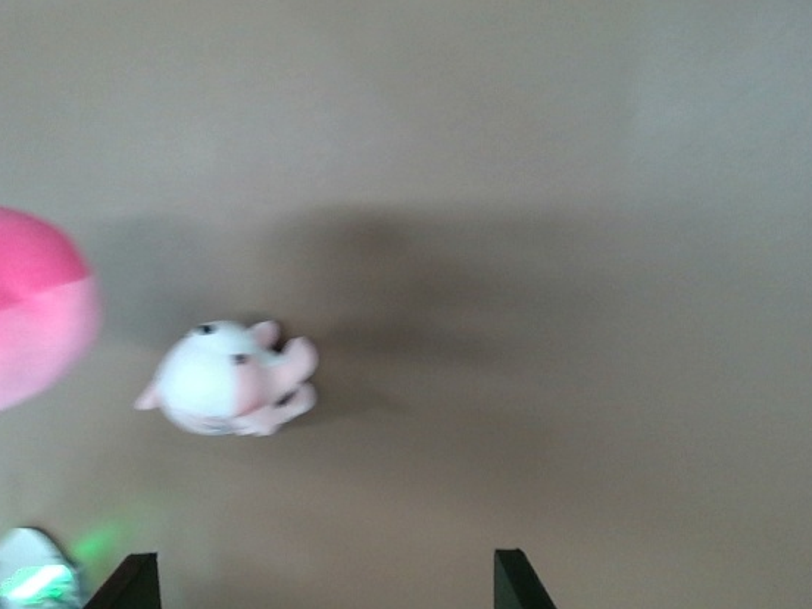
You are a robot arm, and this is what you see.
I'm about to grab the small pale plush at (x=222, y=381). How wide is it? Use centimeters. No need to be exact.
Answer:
11 centimeters
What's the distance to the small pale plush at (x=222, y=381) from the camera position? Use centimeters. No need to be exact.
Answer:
54 centimeters
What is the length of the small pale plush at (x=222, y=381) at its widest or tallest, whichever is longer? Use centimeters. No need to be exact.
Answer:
16 centimeters
